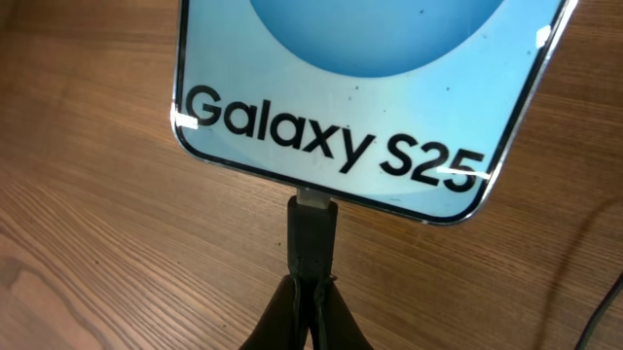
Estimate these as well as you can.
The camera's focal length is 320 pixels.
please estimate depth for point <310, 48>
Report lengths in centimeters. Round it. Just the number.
6

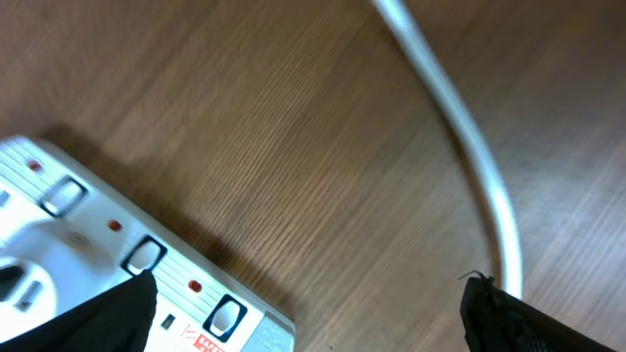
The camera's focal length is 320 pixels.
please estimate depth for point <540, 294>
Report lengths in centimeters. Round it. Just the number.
19

